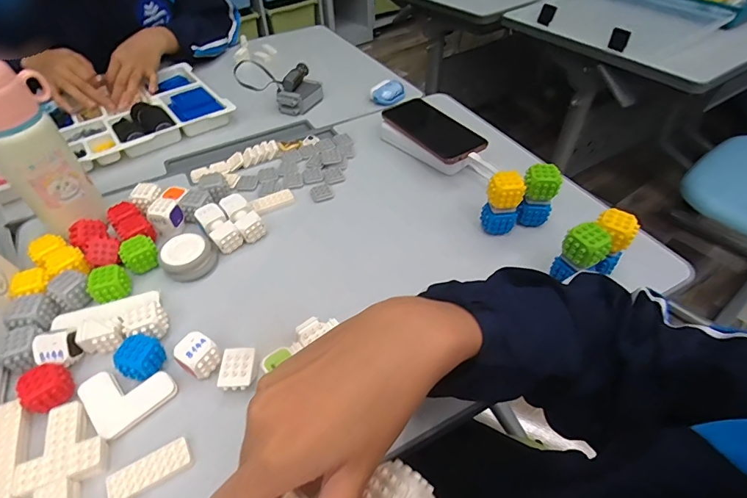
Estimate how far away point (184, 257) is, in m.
0.468
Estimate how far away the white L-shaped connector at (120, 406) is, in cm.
38.1
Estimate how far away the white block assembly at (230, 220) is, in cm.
51.8
